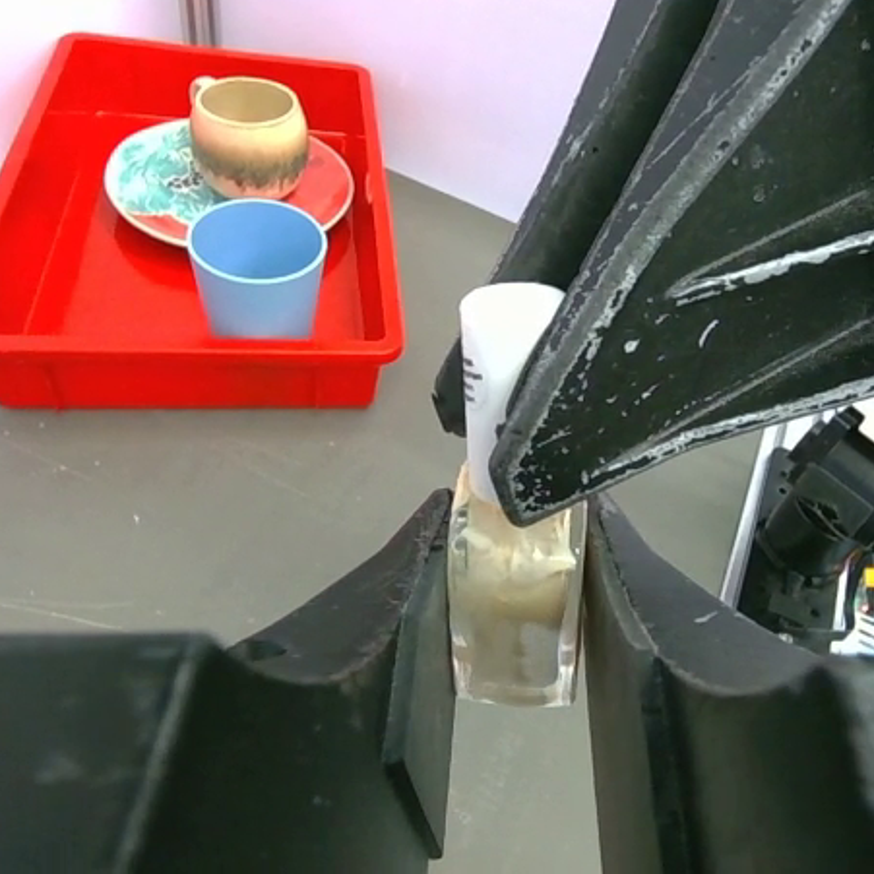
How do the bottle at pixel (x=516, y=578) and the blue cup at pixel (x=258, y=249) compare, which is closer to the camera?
The bottle
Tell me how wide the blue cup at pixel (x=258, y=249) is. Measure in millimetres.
78 mm
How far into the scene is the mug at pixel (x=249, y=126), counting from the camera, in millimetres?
637 mm
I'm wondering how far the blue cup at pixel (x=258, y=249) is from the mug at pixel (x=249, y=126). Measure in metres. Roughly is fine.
0.16 m
